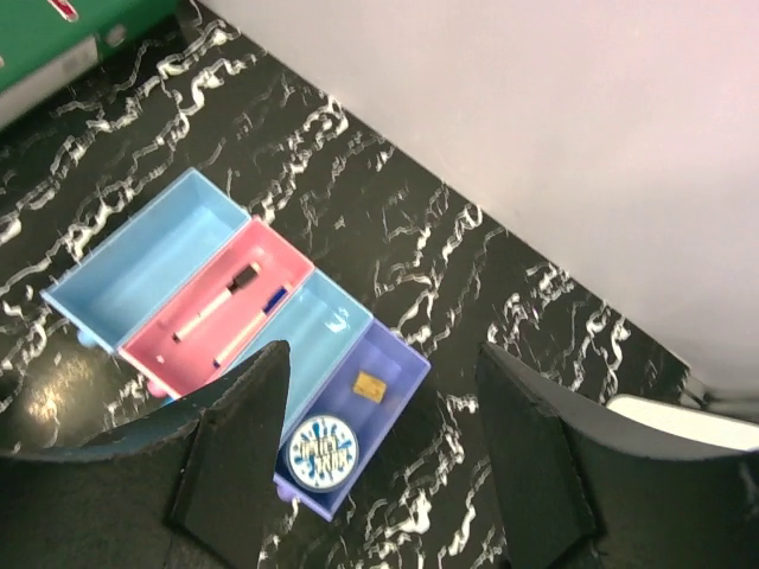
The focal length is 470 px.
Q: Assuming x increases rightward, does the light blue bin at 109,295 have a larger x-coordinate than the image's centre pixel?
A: No
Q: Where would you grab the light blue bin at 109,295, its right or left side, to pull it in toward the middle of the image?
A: Right
